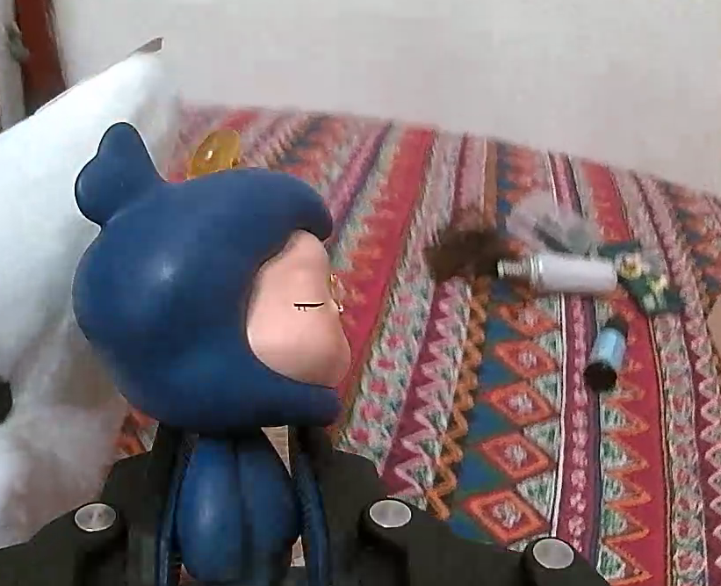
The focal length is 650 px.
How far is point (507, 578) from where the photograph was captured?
70mm

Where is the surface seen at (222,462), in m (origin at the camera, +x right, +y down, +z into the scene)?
(-0.018, 0.022, 0.080)

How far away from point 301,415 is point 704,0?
0.69 m

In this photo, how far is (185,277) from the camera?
0.08m

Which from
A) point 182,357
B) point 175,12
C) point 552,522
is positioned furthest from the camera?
point 175,12

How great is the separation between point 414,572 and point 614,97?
0.70 meters

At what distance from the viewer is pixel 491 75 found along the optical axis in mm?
678

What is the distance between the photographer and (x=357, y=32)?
0.68 m

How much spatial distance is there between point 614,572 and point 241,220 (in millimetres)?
254

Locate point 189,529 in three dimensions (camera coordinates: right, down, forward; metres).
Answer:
(-0.020, 0.029, 0.074)

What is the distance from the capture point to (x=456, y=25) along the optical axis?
65.2 cm

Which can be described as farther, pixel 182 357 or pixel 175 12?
pixel 175 12

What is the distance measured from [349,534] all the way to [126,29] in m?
0.80

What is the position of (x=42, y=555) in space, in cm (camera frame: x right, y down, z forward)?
(-3.5, 3.0, 6.2)

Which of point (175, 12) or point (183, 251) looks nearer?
point (183, 251)

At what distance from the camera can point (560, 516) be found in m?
0.28

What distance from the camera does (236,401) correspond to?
0.08 metres

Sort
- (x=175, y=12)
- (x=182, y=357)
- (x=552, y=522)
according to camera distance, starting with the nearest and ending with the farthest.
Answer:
(x=182, y=357) → (x=552, y=522) → (x=175, y=12)

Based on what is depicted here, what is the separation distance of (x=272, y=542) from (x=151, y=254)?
0.132ft

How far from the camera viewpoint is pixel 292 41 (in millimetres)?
700

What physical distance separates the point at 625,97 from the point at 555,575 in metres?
0.70

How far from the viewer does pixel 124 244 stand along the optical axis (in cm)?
7.8

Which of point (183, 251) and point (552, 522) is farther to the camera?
point (552, 522)
